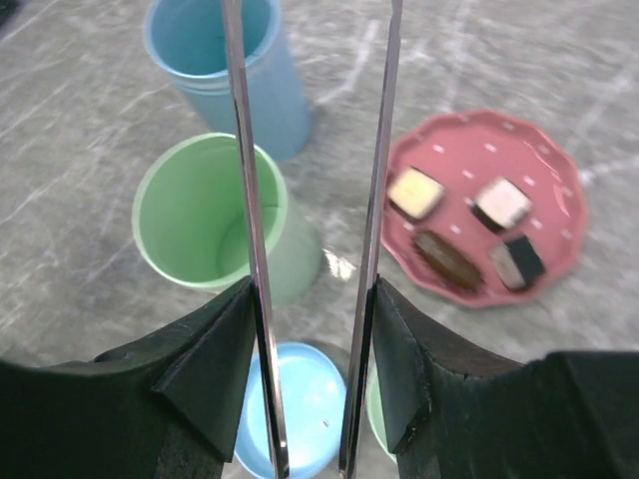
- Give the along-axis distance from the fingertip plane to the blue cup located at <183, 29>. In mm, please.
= 275
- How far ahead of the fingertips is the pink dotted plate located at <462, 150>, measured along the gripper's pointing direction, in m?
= 0.24
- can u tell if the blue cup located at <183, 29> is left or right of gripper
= left
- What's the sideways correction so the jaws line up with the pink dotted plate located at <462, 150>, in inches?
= right by 6
